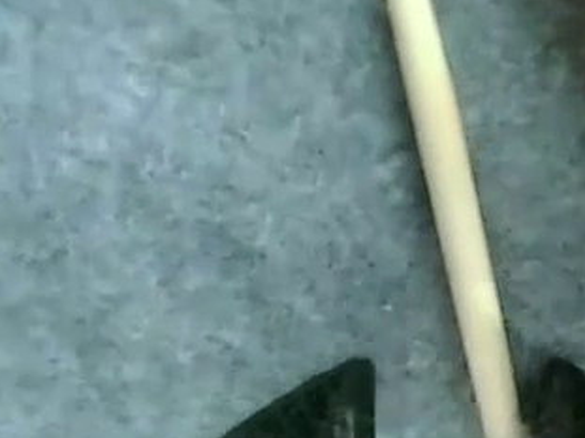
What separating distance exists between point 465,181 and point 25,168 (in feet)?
0.180

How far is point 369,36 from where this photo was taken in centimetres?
10.3

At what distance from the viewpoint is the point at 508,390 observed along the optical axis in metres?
0.113

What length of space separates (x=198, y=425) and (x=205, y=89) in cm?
4.7

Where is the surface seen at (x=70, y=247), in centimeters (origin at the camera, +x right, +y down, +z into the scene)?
(-2.8, 0.4, 11.6)

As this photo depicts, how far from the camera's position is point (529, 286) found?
0.111 m

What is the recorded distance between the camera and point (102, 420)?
123mm

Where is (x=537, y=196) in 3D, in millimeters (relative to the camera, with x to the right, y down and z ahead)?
(32, -3, 107)

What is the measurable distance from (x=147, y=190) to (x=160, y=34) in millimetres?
20

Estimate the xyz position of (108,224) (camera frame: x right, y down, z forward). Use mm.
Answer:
(-23, 1, 114)

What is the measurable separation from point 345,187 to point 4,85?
43 mm

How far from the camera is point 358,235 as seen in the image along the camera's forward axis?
111 millimetres

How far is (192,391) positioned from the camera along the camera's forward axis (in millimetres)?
120

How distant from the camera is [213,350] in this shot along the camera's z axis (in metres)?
0.118

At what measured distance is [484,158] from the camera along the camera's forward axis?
106 mm

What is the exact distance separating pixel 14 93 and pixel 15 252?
0.021m

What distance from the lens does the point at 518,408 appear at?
0.115 metres

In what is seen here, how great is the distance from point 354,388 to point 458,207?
0.028 meters
